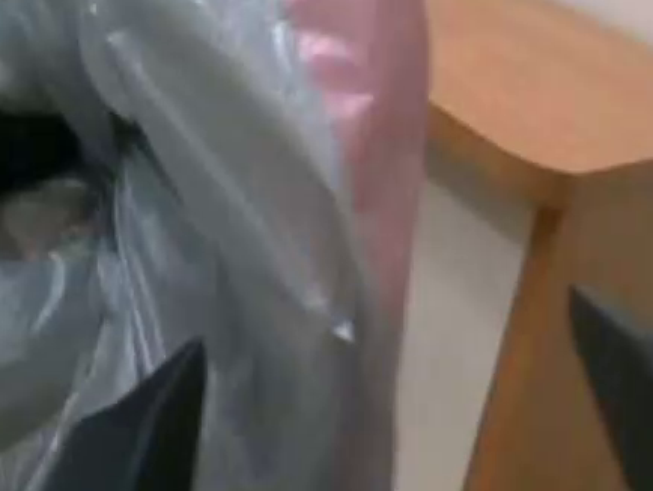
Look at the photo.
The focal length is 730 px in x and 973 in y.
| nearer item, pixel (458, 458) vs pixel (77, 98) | Pixel (77, 98) |
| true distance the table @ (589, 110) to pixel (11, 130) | 28.0 cm |
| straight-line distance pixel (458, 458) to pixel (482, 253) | 7.9 cm |
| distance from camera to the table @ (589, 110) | 37.2 cm |
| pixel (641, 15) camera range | 58.7 cm |
